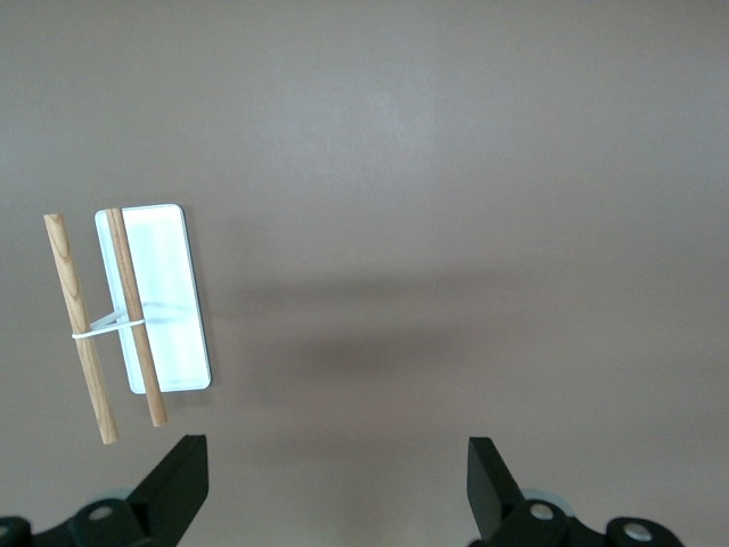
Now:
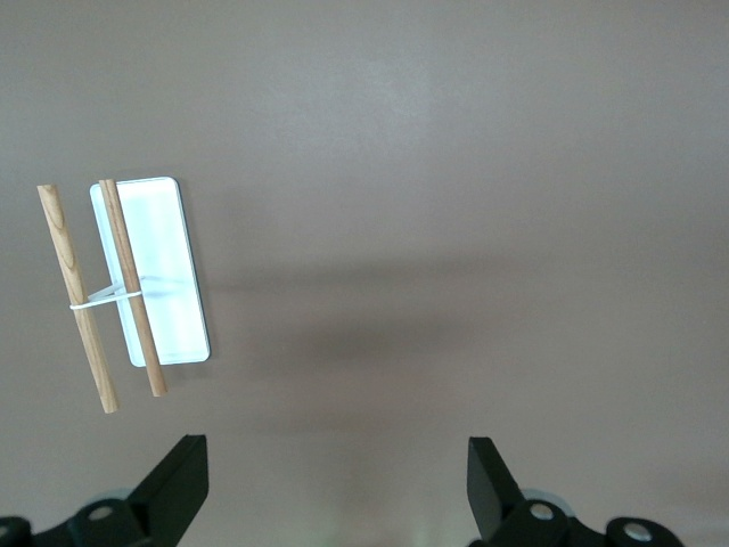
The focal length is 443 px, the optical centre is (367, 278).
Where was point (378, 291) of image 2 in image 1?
[382, 319]
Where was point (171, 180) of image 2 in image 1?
[176, 207]
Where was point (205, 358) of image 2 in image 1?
[206, 385]
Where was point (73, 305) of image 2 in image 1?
[75, 334]
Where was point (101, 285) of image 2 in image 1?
[104, 312]
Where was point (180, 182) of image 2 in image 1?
[185, 210]
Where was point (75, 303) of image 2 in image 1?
[77, 332]
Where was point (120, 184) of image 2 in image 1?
[125, 210]
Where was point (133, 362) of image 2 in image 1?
[134, 390]
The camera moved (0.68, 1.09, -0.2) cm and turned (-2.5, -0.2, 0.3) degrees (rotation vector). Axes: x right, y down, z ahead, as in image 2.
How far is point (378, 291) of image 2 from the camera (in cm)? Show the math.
In image 1: (382, 319)
Lens distortion: small
With the camera's turn undone = (382, 319) rotated by (2.5, 0.2, -0.3) degrees = (384, 299)
Shift in y = 299 - 291 = 8 px, too small to triangulate
Depth by eye ≈ 56.6 cm
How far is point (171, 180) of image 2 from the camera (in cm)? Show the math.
In image 1: (176, 207)
Lens distortion: small
With the camera's turn undone = (176, 207) rotated by (2.5, 0.2, -0.3) degrees = (176, 188)
Shift in y = 188 - 180 = 8 px, too small to triangulate
Depth by eye ≈ 52.9 cm
